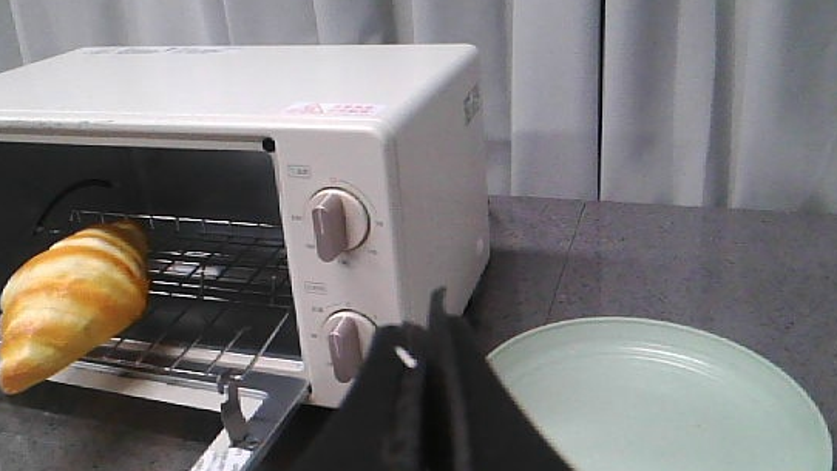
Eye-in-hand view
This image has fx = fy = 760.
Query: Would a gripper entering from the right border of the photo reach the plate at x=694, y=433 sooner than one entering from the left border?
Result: yes
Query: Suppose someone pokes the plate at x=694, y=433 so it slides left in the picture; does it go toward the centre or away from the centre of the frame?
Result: toward the centre
